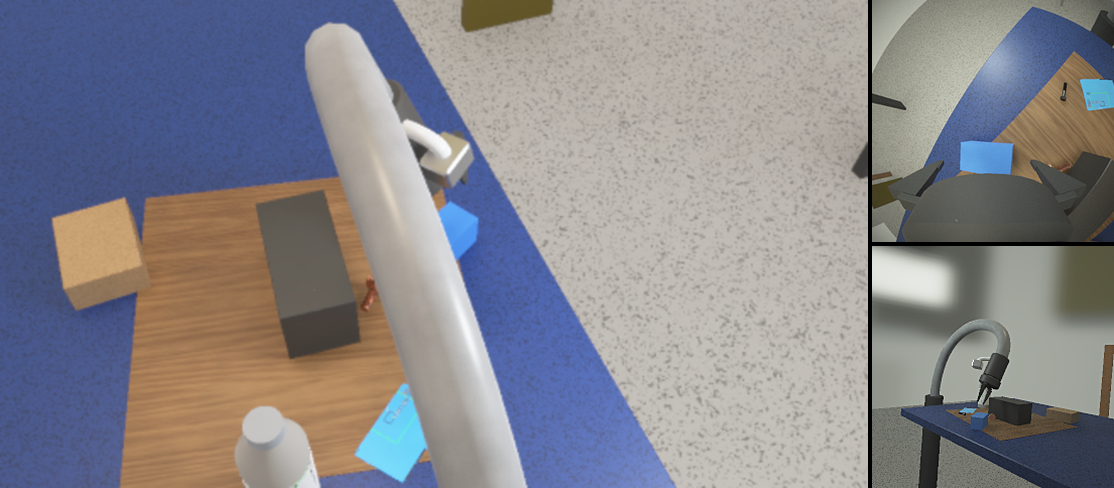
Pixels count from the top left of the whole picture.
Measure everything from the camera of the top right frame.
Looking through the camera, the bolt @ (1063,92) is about 0.157 metres away.
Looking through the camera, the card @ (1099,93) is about 0.147 metres away.
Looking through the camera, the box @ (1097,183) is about 0.079 metres away.
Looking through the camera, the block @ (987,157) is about 0.144 metres away.
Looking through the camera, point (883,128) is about 1.608 metres away.
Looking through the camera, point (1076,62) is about 0.161 metres away.
